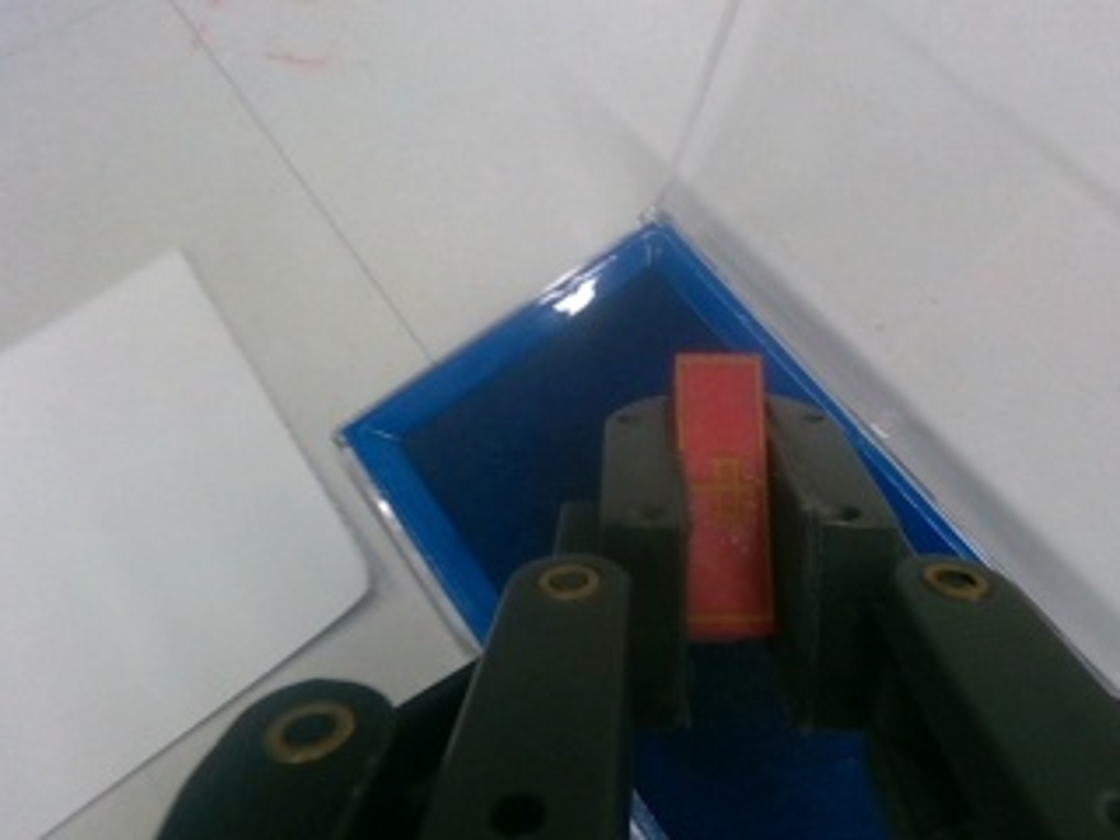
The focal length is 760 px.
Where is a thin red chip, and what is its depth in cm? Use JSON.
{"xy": [715, 376], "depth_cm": 9.6}
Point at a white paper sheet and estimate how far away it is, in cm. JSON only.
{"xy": [134, 558], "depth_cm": 16.2}
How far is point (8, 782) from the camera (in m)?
0.15
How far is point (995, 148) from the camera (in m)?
0.19
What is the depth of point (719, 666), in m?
0.14
